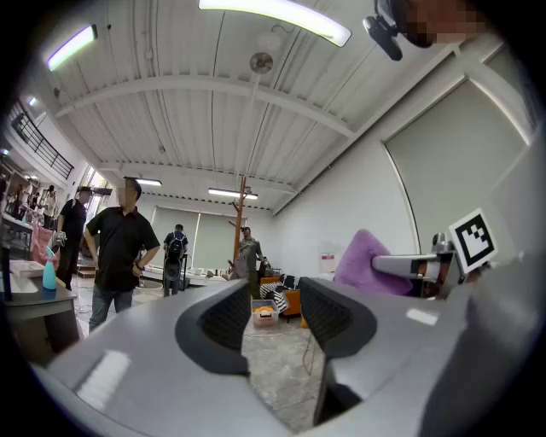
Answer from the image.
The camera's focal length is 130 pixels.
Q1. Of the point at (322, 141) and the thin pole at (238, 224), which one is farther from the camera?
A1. the point at (322, 141)

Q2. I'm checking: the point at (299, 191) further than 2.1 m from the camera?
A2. yes

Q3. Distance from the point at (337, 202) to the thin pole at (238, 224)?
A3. 1.76 m

